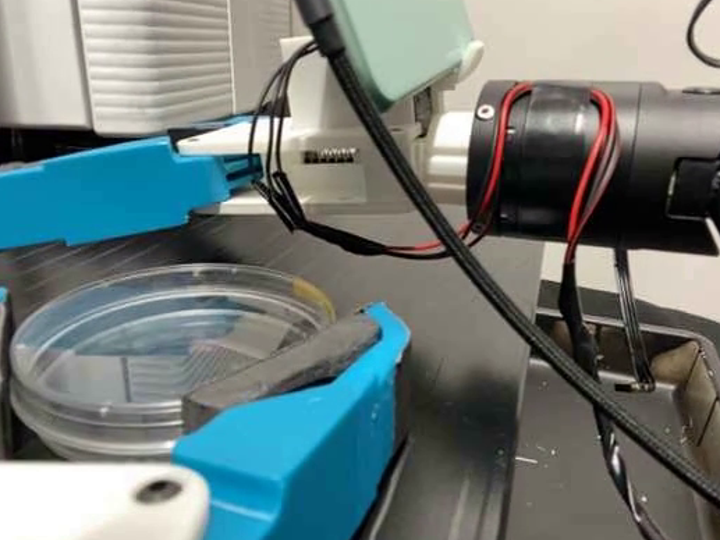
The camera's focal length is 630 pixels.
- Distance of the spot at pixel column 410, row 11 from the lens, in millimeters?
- 184 mm.
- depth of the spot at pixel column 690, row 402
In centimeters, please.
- 46.3 cm.
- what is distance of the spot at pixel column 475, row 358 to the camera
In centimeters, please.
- 21.7 cm.
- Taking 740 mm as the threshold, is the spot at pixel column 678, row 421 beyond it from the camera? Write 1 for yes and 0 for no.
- 0
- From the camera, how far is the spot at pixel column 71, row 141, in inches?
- 15.9 in.
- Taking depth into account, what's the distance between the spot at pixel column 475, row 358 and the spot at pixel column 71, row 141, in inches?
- 12.3 in.
